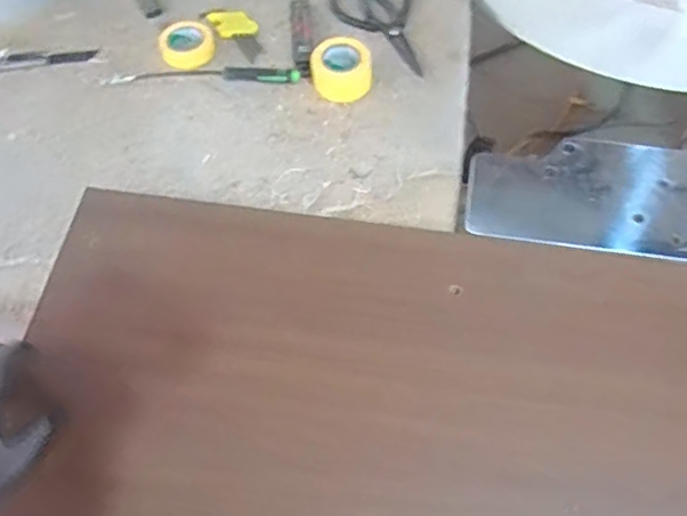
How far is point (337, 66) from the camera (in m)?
0.717
